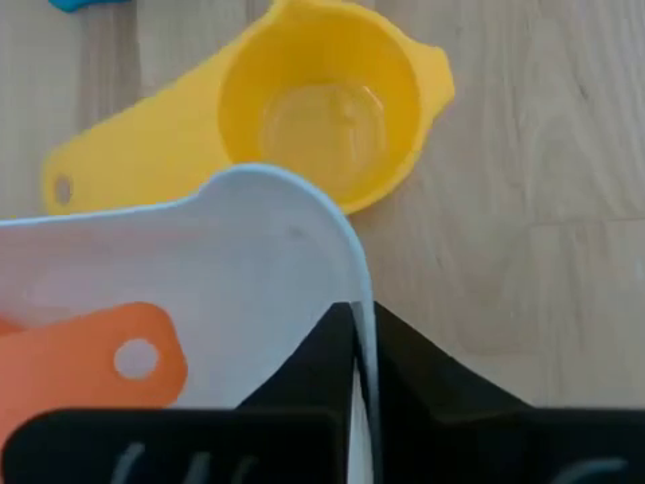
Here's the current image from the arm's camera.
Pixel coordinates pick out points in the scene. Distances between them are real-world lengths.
The spot at 182,131 lies at a distance from the spot at 270,248 of about 4.5cm.
As far as I can tell, the spot at 108,295 is 14.7cm from the camera.
Looking through the camera, the spot at 573,231 is about 15.0cm away.
The spot at 582,166 sits 15.1cm from the camera.
The depth of the spot at 503,190 exceeds that of the spot at 182,131 by 2.3cm.
